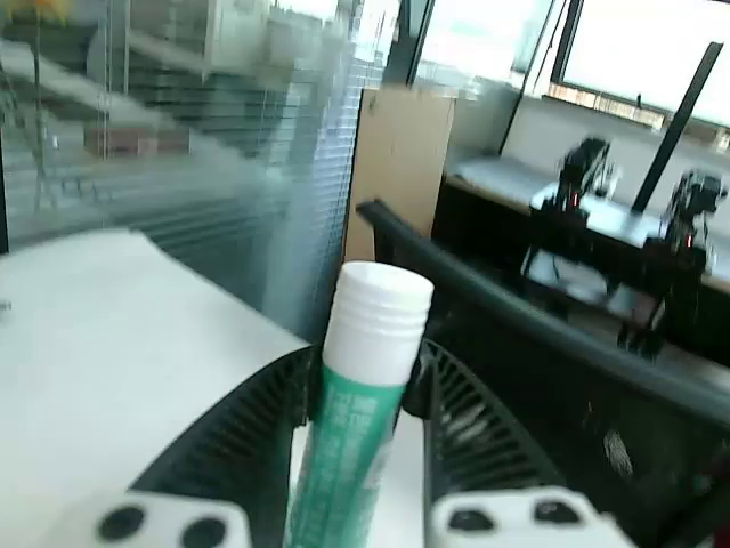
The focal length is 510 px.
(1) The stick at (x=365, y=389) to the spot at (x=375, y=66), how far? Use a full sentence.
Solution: The straight-line distance between the stick at (x=365, y=389) and the spot at (x=375, y=66) is 44.5 in.
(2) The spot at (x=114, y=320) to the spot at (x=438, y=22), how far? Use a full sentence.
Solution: The straight-line distance between the spot at (x=114, y=320) and the spot at (x=438, y=22) is 39.3 in.
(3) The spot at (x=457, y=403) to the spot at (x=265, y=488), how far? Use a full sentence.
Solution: The straight-line distance between the spot at (x=457, y=403) and the spot at (x=265, y=488) is 1.7 in.
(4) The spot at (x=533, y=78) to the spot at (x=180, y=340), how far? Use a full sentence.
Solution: The straight-line distance between the spot at (x=533, y=78) and the spot at (x=180, y=340) is 61.2 in.
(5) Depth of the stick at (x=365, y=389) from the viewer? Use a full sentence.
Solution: Relative to the camera, the stick at (x=365, y=389) sits at a depth of 4.8 in.
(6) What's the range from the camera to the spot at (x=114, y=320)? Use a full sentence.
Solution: The z-distance from the camera to the spot at (x=114, y=320) is 22.7 in.
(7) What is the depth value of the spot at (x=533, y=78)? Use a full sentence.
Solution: The distance from the camera to the spot at (x=533, y=78) is 68.0 in.
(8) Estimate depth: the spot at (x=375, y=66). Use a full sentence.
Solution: From the lens, the spot at (x=375, y=66) is about 44.9 in away.
